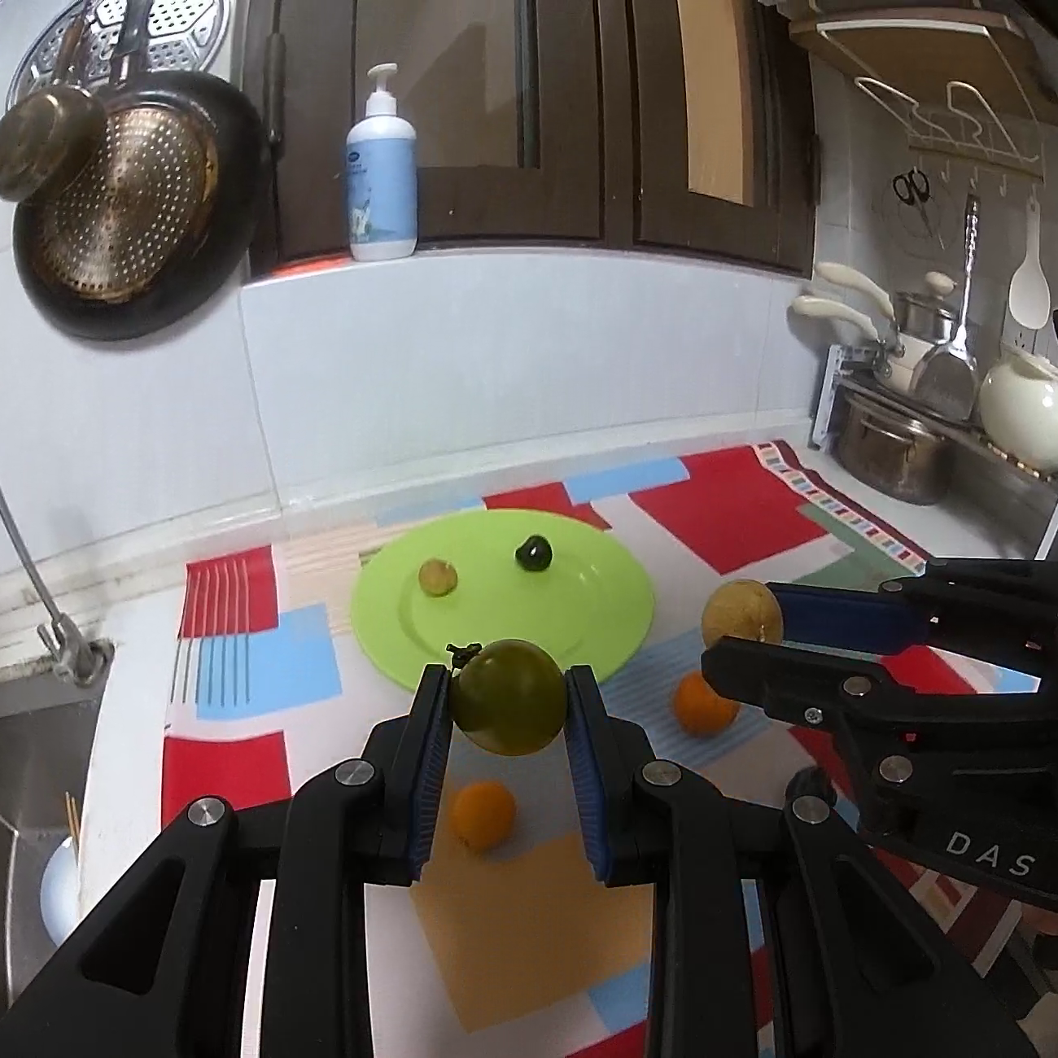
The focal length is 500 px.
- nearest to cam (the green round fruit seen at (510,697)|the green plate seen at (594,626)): green round fruit
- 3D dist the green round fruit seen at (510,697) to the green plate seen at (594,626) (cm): 25.0
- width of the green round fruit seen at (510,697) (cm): 2.6
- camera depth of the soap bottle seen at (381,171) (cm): 31.0
